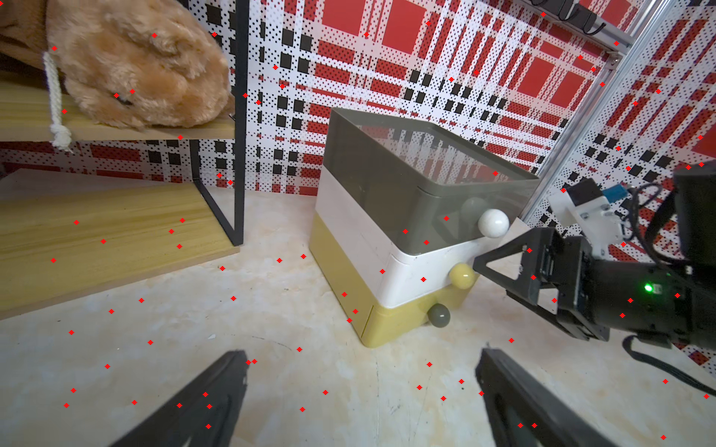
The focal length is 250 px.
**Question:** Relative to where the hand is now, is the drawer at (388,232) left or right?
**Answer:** Right

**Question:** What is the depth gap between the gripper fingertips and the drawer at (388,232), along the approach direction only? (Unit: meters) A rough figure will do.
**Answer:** About 0.16 metres

